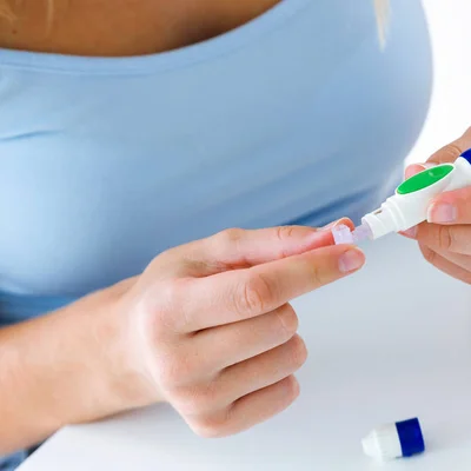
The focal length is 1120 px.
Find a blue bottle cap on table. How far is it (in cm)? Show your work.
Location: (395, 440)
Edges: (363, 446), (423, 435)
Apparent span = √((423 − 363)² + (446 − 435)²) = 61 px
Actual span ≈ 2.5 cm
Distance from the camera = focal length × actual span / apparent span = 1120 × 2.5 / 61 = 45.9 cm
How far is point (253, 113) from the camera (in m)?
0.581
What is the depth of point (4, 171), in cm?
55.0
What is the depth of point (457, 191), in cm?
44.4
